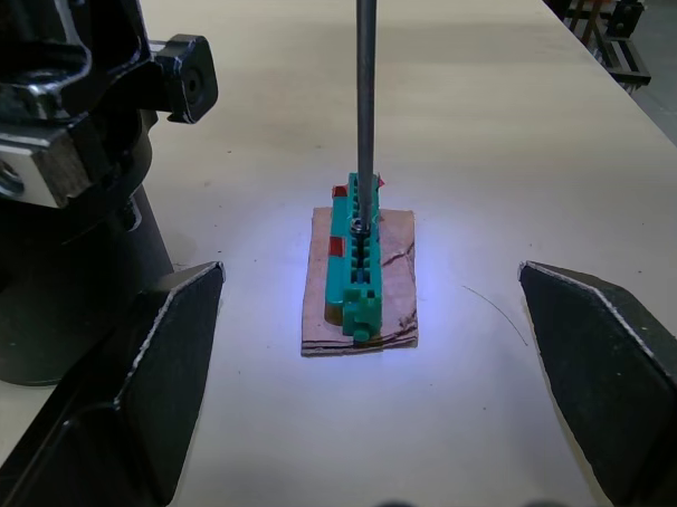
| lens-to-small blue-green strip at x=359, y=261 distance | 105mm |
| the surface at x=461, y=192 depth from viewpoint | 144mm |
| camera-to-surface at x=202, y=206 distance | 142mm |
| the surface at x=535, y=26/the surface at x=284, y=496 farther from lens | The surface at x=535, y=26 |
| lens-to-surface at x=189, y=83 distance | 75mm |
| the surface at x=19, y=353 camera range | 85mm |
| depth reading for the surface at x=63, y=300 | 79mm |
